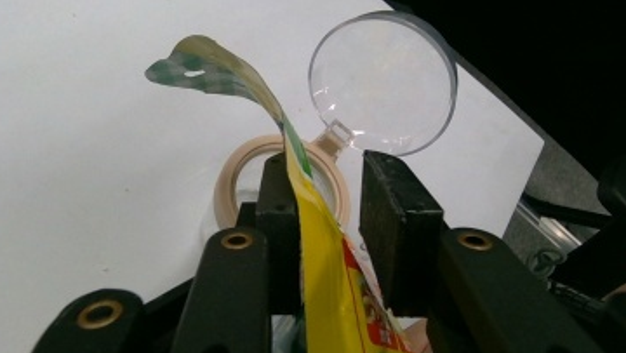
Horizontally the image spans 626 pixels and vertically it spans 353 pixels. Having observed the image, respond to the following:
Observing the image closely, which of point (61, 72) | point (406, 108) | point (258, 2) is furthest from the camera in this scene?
point (258, 2)

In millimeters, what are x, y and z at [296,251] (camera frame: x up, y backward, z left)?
(-16, -80, 4)

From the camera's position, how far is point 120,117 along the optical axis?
0.957 ft

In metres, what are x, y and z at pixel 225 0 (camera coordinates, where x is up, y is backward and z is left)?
(0.179, -0.378, 0.090)

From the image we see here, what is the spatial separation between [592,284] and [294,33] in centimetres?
42.2

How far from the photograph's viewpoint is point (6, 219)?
0.236 m

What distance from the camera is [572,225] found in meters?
1.297

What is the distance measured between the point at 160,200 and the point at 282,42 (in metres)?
0.205

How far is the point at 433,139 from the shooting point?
20.4 cm

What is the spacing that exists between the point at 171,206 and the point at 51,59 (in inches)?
6.11

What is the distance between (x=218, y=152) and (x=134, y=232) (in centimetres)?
9.1

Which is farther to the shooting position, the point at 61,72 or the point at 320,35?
the point at 320,35

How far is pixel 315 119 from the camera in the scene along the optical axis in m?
0.362

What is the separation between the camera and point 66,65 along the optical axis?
0.957 ft

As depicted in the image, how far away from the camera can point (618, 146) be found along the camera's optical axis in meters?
0.956

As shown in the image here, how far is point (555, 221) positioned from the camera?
4.194 feet

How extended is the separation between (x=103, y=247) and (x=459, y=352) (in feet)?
0.828

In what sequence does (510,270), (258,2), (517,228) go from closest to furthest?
(510,270)
(258,2)
(517,228)

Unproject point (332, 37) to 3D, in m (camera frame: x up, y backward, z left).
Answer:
(0.072, -0.194, -0.010)

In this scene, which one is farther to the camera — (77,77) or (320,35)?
(320,35)

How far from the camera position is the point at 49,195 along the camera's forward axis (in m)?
0.251

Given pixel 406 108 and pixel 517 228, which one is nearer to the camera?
pixel 406 108

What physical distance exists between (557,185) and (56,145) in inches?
59.65
